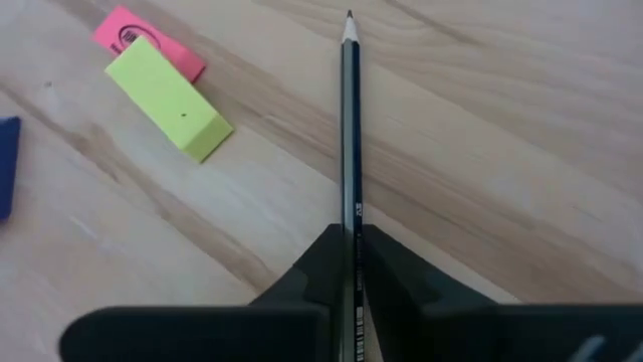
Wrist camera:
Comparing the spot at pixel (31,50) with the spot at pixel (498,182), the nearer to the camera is the spot at pixel (498,182).
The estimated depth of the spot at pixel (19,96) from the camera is 14.2 cm.
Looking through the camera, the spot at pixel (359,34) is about 12.1 cm away.
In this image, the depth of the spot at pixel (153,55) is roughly 11.8 cm.
